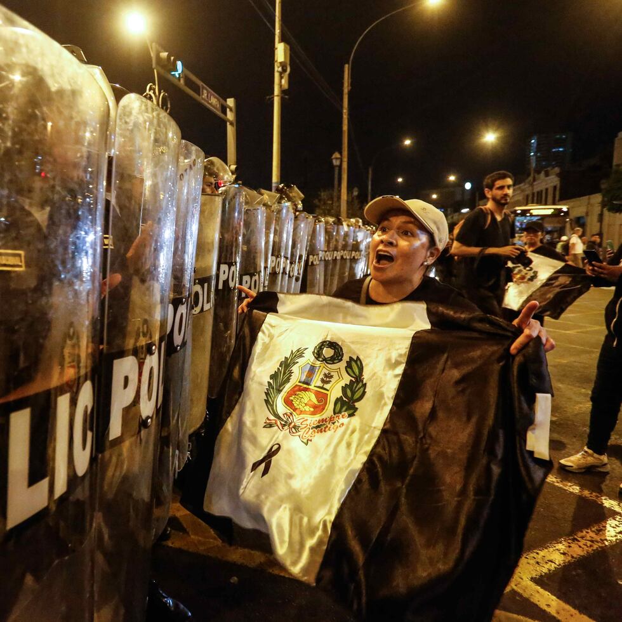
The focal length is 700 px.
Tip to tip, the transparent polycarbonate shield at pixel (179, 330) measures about 1.1m.
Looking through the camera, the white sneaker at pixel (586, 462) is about 3.0m away.
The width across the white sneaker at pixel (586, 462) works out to 0.1m.
